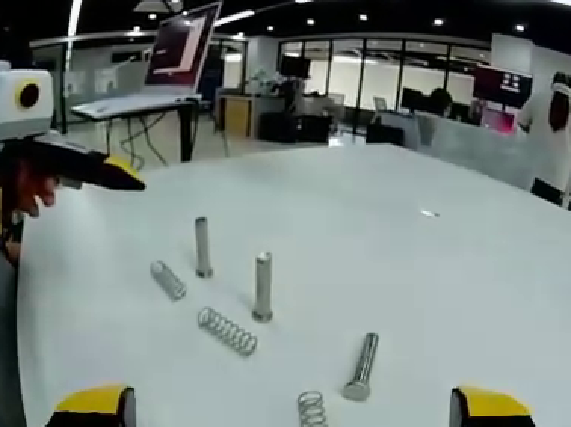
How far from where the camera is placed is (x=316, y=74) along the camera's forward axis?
224.89 inches

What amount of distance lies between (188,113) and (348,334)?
86.6 centimetres

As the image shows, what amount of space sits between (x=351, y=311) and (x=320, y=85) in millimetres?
6074

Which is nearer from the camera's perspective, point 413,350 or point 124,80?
point 413,350

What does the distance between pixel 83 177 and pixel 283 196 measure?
1.105 feet

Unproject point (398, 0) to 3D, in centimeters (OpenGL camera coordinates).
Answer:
(174.8, 343.4, -402.2)

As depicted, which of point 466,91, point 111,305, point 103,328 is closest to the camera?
point 103,328

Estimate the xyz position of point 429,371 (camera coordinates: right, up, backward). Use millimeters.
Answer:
(108, -114, -199)

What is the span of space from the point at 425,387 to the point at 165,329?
0.662 ft

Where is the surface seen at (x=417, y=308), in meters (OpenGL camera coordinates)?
(0.125, -0.087, -0.273)

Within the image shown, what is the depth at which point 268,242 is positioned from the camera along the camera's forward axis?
38.0 cm

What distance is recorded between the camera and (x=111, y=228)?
1.279 ft

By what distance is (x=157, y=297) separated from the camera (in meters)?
0.26

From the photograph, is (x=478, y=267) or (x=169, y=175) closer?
(x=478, y=267)

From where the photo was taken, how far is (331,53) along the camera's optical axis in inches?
212.40

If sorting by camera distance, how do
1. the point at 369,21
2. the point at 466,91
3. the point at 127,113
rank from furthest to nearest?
1. the point at 369,21
2. the point at 466,91
3. the point at 127,113

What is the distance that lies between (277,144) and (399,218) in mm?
4742

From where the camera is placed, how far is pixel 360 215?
48.9 cm

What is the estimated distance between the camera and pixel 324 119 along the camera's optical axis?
17.675ft

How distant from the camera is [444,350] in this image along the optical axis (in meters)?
0.22

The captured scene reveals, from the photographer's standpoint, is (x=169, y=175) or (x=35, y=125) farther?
(x=169, y=175)

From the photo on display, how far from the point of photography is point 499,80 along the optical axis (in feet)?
9.56

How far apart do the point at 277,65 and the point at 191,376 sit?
6227 millimetres
